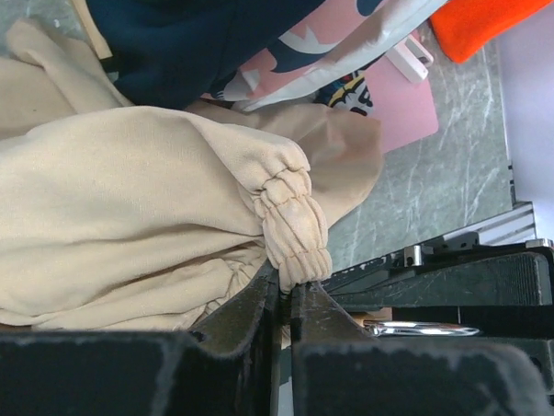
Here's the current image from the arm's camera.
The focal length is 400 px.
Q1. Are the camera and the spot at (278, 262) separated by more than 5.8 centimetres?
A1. Yes.

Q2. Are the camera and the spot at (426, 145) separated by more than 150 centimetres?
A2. No.

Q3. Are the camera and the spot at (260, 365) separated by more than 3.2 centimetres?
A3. Yes.

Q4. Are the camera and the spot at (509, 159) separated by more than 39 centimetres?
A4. Yes.

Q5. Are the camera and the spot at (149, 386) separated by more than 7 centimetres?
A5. No.

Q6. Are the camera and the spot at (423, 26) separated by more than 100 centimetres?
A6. No.

